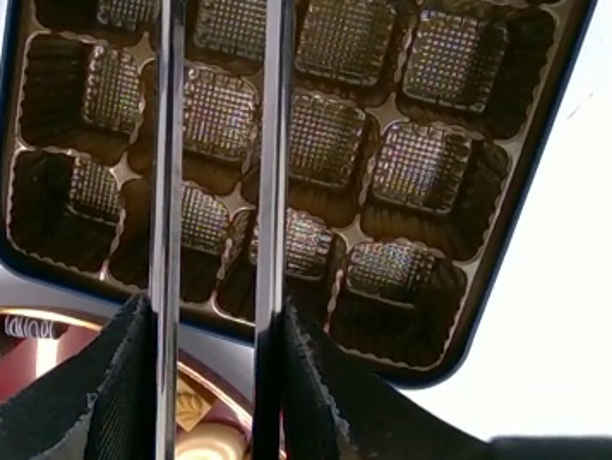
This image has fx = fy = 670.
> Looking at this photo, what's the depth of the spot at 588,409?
300 mm
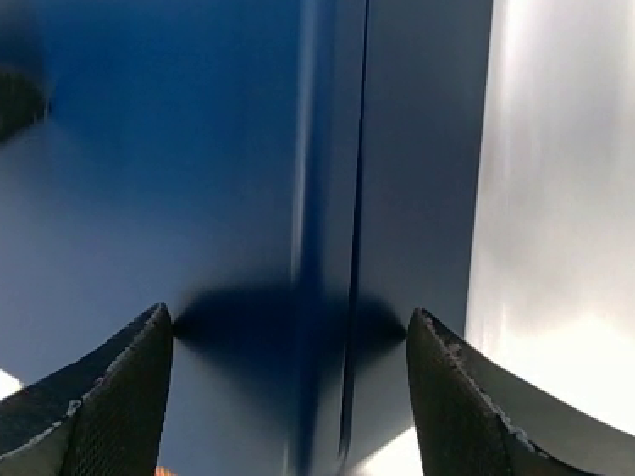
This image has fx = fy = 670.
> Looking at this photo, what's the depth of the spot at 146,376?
120 mm
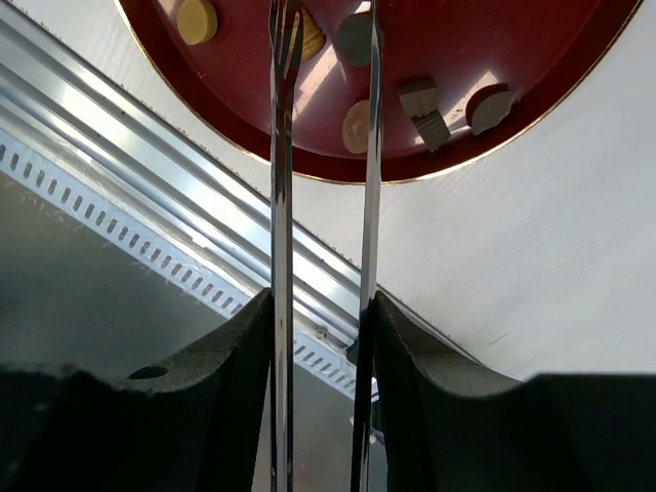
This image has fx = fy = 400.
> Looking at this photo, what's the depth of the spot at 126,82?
285 mm
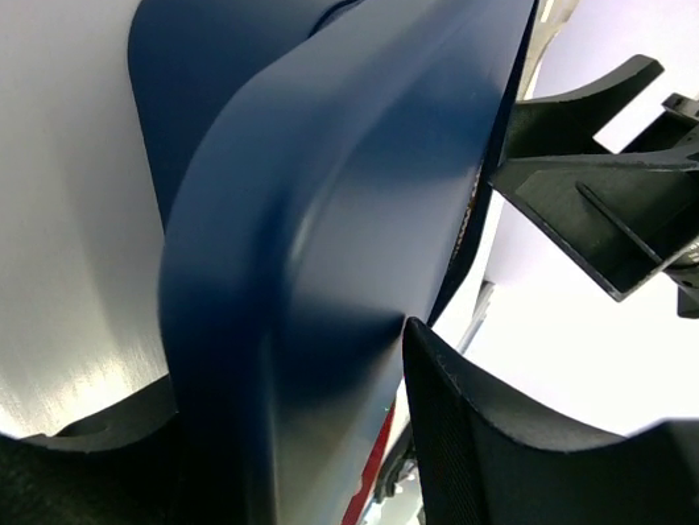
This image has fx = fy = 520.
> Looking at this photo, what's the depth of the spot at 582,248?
236 mm
